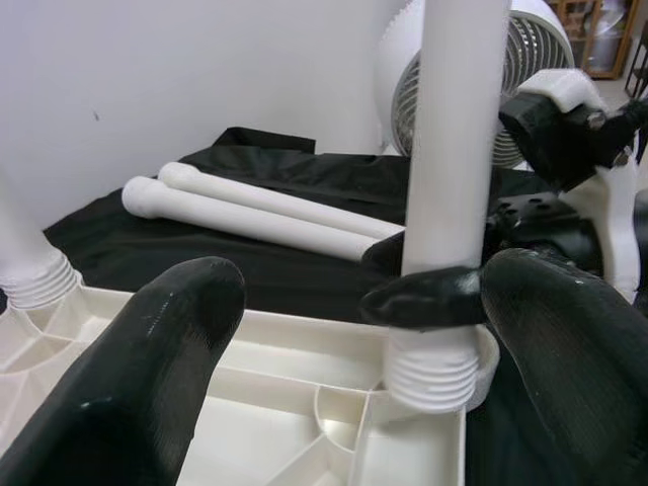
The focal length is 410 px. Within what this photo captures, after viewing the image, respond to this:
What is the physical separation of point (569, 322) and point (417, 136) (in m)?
0.132

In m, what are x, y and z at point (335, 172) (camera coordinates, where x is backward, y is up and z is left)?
(-0.513, 0.087, -0.015)

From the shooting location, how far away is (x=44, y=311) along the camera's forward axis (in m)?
0.273

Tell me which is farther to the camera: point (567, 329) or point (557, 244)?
point (557, 244)

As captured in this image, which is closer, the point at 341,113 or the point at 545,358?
the point at 545,358

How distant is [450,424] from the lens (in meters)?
0.229

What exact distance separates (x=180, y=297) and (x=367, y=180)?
43.3 centimetres

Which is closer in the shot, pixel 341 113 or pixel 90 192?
pixel 90 192

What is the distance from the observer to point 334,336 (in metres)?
0.261

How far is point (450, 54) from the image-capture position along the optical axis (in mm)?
166

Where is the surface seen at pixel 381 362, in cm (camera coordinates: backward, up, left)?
(-25.7, -7.6, -3.6)

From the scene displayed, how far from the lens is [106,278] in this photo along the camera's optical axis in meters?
0.351

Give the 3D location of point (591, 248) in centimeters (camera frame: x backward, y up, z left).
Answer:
(-19.3, -0.3, -12.7)

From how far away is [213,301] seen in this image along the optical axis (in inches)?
3.29

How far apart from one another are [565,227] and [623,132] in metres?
0.049

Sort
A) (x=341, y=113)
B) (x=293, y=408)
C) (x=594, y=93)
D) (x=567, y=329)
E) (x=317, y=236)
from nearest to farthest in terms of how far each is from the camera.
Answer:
(x=567, y=329), (x=594, y=93), (x=293, y=408), (x=317, y=236), (x=341, y=113)

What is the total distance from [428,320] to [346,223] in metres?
0.208

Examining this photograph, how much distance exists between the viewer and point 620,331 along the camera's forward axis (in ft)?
0.208

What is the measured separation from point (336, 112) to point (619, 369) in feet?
2.740

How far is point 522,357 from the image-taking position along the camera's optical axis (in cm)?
8.5

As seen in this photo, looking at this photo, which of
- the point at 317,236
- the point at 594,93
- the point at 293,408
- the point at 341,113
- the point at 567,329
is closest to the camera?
the point at 567,329

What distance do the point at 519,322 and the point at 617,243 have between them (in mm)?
137

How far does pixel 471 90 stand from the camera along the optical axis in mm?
169
